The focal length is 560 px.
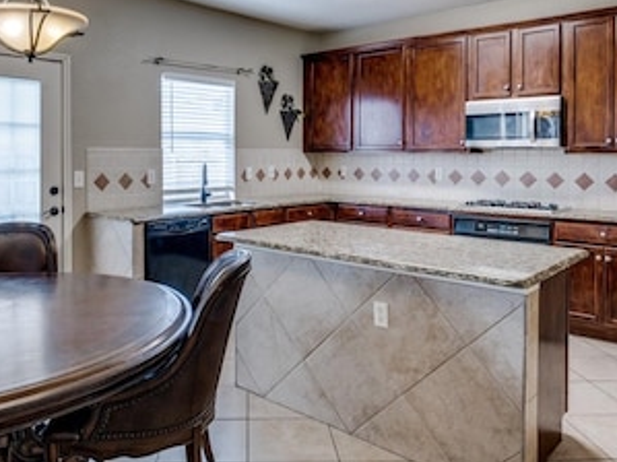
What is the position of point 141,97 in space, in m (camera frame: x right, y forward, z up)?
(-1.37, 4.37, 1.09)

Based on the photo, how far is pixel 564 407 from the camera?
2862 mm

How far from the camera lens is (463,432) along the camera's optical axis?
243cm

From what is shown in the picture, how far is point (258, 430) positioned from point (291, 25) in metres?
4.16

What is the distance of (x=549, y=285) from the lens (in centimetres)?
242

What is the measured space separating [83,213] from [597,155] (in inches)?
156

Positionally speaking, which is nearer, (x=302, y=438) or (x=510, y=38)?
(x=302, y=438)

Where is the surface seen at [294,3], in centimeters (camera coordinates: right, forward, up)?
(-13, 469, 199)

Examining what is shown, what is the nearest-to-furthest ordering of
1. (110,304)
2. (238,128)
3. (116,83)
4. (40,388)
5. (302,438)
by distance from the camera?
1. (40,388)
2. (110,304)
3. (302,438)
4. (116,83)
5. (238,128)

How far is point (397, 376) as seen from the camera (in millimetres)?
2586

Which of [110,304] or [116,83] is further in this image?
[116,83]

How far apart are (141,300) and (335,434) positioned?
1.21 m

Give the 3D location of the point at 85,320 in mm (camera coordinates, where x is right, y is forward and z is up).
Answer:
(-760, 1891, -297)

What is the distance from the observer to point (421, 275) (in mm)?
2332

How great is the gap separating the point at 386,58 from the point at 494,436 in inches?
150

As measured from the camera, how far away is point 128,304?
210cm

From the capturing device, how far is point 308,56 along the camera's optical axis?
19.2 feet

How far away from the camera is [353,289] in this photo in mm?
2671

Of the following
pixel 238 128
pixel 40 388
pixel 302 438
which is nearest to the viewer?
pixel 40 388

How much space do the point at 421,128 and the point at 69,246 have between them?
3.16 m

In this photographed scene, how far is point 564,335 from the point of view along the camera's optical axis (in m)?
2.71

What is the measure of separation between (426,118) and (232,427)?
3317mm

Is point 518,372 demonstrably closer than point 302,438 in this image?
Yes
